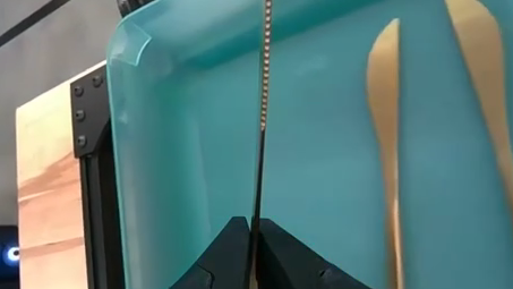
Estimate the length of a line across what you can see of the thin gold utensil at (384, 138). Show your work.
Physical size ~ 12.1 cm
Endpoints: (382, 32), (387, 273)
Size in pixels = sqrt((387 - 382)**2 + (273 - 32)**2) = 241 px
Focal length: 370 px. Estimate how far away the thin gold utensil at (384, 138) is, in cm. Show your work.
Distance = focal length * physical size / size in pixels = 370 * 12.1 / 241 = 18.6 cm
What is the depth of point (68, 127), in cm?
31.6
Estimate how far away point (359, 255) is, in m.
0.18
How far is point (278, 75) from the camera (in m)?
0.21
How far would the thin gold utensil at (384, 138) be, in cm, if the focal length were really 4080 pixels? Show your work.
Distance = focal length * physical size / size in pixels = 4080 * 12.1 / 241 = 204.8 cm
